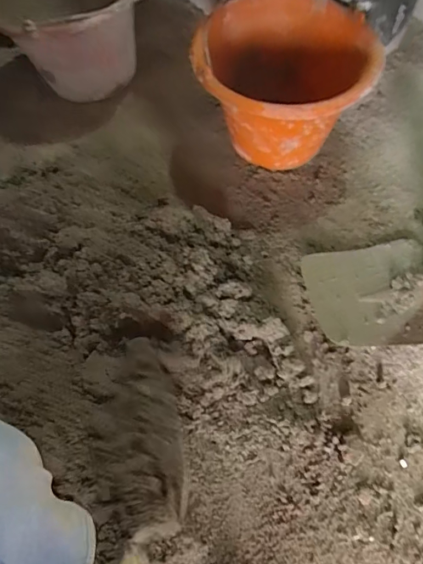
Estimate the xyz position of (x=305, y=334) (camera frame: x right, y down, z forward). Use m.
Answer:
(0.123, 0.069, 0.561)

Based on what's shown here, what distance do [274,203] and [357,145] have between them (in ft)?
0.612

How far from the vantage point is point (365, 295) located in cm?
57.8

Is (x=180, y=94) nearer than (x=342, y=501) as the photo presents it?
No

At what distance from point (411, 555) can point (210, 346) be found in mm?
306

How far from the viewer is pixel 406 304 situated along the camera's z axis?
0.570m

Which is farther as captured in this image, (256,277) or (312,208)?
(312,208)

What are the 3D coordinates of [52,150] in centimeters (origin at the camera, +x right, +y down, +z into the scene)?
(-27.1, -22.4, 75.4)

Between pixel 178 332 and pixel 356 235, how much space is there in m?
0.311

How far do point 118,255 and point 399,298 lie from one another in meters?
0.371

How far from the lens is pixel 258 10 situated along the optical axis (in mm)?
662

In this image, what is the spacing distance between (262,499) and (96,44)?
672 millimetres

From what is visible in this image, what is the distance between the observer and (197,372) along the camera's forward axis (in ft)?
1.697

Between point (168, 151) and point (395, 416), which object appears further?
point (168, 151)

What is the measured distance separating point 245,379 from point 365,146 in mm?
456

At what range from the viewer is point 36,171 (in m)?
0.712

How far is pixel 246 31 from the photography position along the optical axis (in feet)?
2.170

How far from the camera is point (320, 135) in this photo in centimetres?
64.0

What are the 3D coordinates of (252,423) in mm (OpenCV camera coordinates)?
(48, 167, 505)

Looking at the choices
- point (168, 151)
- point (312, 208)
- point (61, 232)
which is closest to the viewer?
point (61, 232)

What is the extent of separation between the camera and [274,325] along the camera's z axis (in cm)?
53.7

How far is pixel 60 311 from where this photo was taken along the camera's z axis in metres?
0.568

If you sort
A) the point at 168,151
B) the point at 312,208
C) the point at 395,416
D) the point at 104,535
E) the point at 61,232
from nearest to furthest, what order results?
the point at 104,535
the point at 395,416
the point at 61,232
the point at 312,208
the point at 168,151
